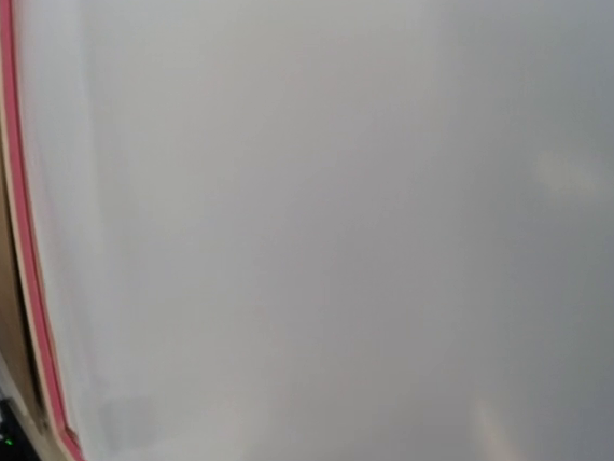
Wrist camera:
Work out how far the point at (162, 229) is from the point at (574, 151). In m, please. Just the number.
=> 0.136
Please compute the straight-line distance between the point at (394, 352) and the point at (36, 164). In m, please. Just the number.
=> 0.248
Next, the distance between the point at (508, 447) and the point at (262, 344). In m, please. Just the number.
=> 0.074
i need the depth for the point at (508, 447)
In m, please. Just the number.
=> 0.094
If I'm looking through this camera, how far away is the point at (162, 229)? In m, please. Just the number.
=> 0.180
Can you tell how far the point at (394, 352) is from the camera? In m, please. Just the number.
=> 0.111
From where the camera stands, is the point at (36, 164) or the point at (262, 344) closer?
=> point at (262, 344)
